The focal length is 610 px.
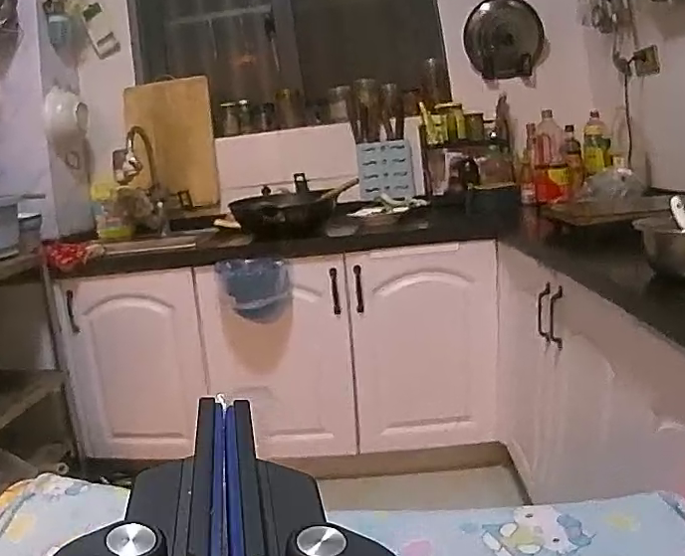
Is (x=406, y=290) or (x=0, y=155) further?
(x=0, y=155)

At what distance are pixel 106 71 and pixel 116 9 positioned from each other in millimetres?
248

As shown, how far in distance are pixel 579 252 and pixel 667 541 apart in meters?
0.633

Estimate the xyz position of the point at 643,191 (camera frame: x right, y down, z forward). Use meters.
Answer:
(0.870, -0.236, 1.586)

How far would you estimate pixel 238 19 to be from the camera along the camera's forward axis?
217.2 cm

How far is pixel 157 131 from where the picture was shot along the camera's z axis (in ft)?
6.714

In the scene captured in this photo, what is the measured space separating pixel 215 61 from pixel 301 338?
3.898 feet

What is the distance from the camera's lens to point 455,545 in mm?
543

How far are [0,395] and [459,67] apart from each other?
5.919 feet

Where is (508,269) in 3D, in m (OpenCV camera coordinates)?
(0.426, -0.022, 1.528)

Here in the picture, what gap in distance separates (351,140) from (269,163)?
11.86 inches

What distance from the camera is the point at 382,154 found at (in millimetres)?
2086

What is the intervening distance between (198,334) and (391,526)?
115.7 centimetres

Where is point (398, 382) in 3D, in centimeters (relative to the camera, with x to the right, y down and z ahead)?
(15.9, 28.5, 167.2)

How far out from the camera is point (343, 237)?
1.597m

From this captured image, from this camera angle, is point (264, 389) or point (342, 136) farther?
point (342, 136)

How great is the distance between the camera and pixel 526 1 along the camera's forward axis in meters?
1.962

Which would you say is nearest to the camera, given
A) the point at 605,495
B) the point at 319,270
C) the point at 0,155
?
the point at 605,495

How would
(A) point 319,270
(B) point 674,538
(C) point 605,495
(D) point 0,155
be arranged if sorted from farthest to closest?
(D) point 0,155 → (A) point 319,270 → (C) point 605,495 → (B) point 674,538

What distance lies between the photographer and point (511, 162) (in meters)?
1.963

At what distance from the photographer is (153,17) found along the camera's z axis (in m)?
2.178

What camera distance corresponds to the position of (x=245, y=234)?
1.760 m

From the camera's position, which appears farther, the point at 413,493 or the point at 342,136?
the point at 342,136
